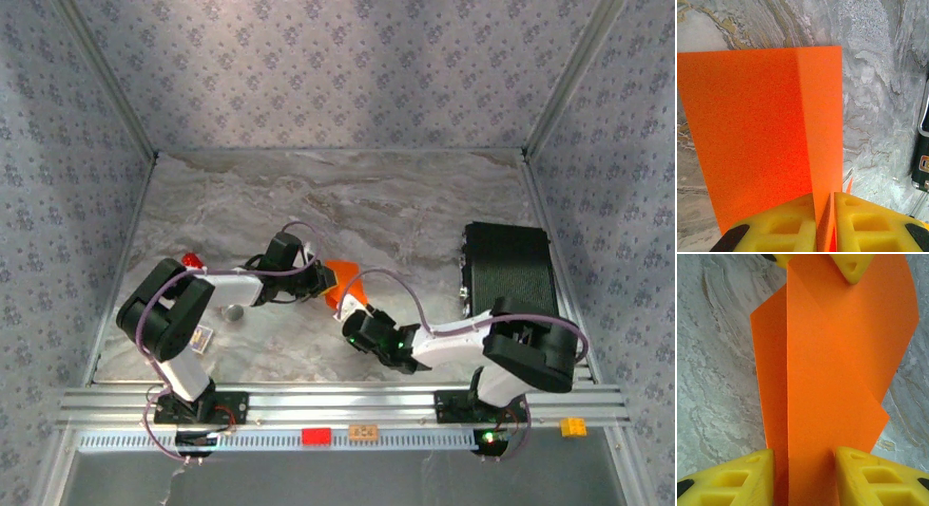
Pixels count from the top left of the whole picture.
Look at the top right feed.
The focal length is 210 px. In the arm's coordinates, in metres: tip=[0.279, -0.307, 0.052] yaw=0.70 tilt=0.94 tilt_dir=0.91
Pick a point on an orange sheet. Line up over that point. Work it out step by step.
Orange sheet: at (752, 115)
Going straight down, the gripper lands at: (782, 183)
Offset right in the image ≈ -0.012 m
Offset up in the image ≈ 0.039 m
Image right, in the arm's axes = (cos(yaw), sin(yaw)) = (cos(0.70), sin(0.70)) = (0.765, 0.644)
Image up, in the arm's axes = (-sin(yaw), cos(yaw)) = (-0.644, 0.765)
Move = offset right · image right + offset up · image up = -0.012 · (0.765, 0.644) + 0.039 · (-0.644, 0.765) = (-0.034, 0.022) m
New position = tip + move = (0.279, -0.307) + (-0.034, 0.022) = (0.245, -0.285) m
Distance to move = √((-0.034)² + 0.022²) = 0.040 m
Lined up before the move (within 0.02 m)? 0.040 ≥ 0.02, so no
